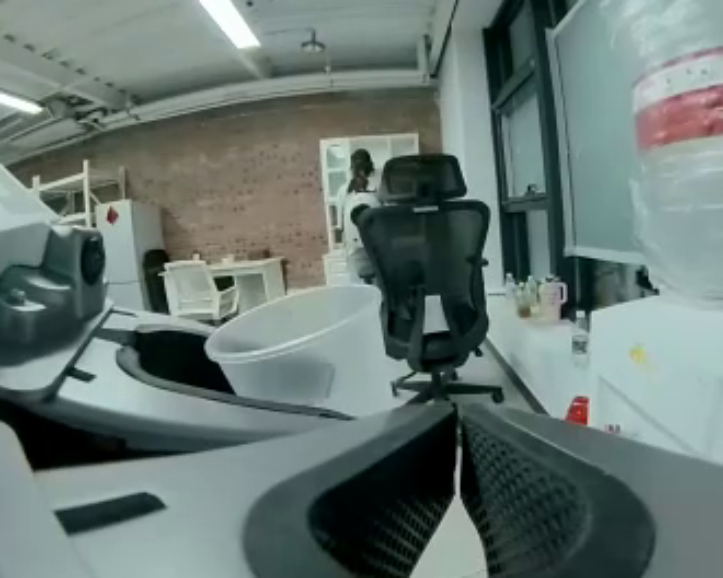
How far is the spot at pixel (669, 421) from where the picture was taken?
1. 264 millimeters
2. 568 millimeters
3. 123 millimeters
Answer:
1. 264 millimeters
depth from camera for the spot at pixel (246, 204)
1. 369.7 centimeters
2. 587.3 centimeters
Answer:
1. 369.7 centimeters
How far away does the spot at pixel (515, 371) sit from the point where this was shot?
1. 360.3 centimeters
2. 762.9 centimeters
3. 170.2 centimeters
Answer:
3. 170.2 centimeters
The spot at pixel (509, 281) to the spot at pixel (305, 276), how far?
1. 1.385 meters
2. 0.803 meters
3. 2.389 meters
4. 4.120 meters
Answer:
3. 2.389 meters
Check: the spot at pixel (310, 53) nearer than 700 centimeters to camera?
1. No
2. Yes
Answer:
2. Yes
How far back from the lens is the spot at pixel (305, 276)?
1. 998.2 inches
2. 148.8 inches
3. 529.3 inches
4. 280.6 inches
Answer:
2. 148.8 inches
